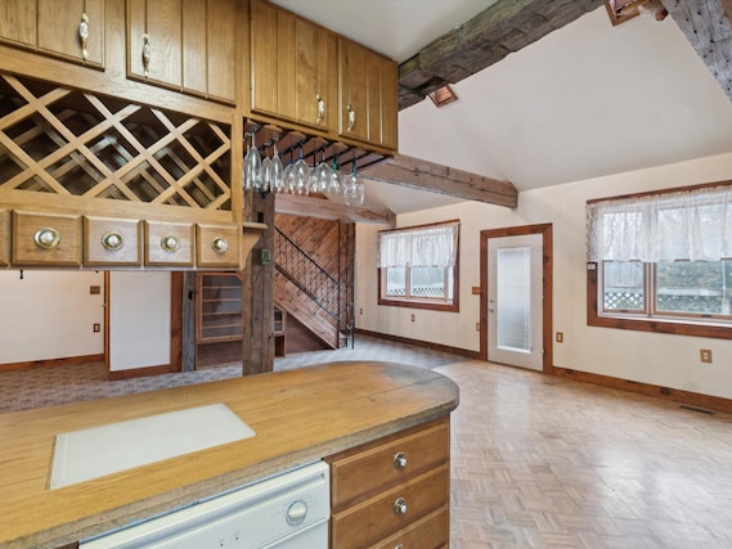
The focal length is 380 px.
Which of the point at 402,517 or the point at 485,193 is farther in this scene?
the point at 485,193

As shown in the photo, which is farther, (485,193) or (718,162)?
(485,193)

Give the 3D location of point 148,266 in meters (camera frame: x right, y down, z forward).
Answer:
(-0.69, -0.02, 1.18)

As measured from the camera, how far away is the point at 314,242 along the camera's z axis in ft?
25.7

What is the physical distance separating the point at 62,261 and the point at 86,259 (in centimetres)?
6

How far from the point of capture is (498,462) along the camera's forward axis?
2.73 metres

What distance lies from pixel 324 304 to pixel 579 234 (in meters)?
4.75

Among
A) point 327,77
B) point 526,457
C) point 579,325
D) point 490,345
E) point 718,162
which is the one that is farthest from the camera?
point 490,345

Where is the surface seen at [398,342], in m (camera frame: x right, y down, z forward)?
(0.59, 1.27, 7.09)

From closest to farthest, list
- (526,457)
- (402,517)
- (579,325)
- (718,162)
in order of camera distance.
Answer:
(402,517)
(526,457)
(718,162)
(579,325)

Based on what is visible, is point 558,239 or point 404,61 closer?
point 404,61

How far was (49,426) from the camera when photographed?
1.16 m

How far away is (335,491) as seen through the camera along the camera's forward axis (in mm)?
1107

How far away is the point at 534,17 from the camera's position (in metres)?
1.44

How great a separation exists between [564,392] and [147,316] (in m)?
5.06

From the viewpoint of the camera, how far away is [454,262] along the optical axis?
240 inches

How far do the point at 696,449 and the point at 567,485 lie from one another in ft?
4.27

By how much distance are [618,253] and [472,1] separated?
3819mm

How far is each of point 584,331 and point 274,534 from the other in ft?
15.3

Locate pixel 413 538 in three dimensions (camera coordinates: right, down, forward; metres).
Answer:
(0.17, 0.93, 1.34)

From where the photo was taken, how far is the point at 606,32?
3.16 m

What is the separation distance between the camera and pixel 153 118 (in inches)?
52.3

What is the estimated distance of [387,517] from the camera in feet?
4.10
